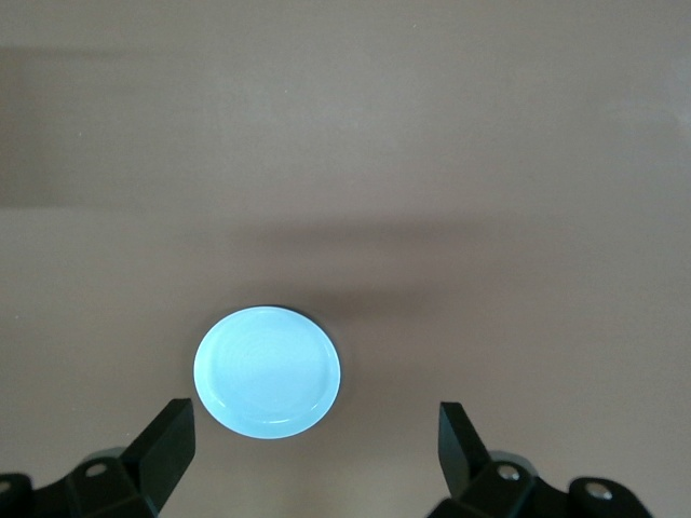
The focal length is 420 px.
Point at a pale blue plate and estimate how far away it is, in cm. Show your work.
Location: (267, 367)
Endpoints: (194, 372), (339, 372)
Size in pixels = 339 − 194 = 145 px
Real size ≈ 18.6 cm
Distance = focal length × real size / size in pixels = 420 × 18.6 / 145 = 53.9 cm
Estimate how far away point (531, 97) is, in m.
0.488
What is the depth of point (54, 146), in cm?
48.0
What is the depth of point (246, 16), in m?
0.458
